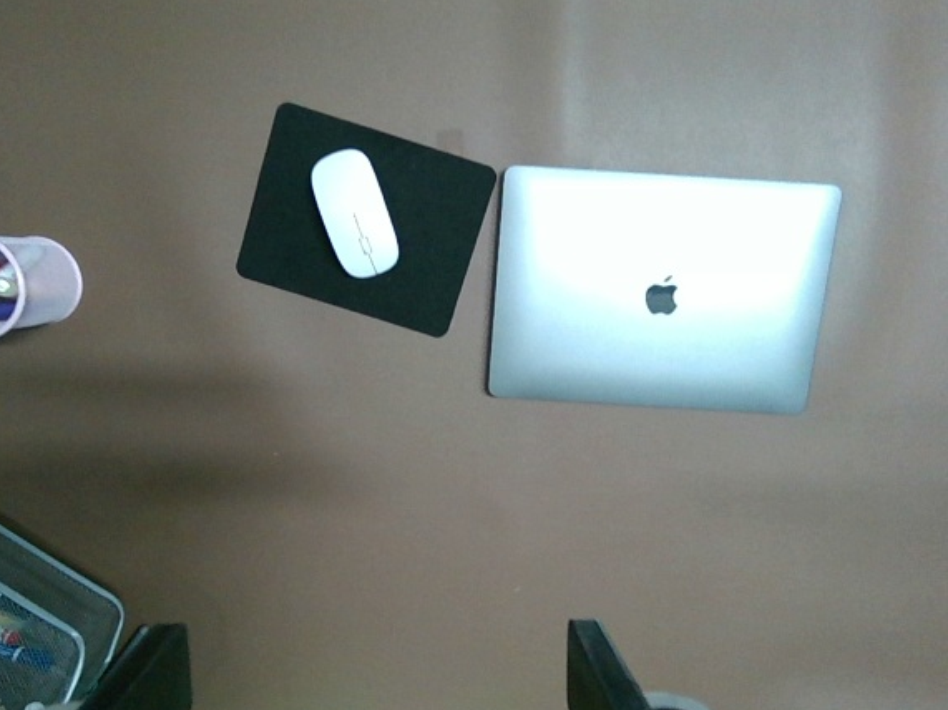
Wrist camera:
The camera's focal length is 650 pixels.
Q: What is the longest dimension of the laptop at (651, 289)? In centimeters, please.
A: 30.2 cm
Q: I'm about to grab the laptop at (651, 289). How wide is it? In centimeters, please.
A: 21.0 cm
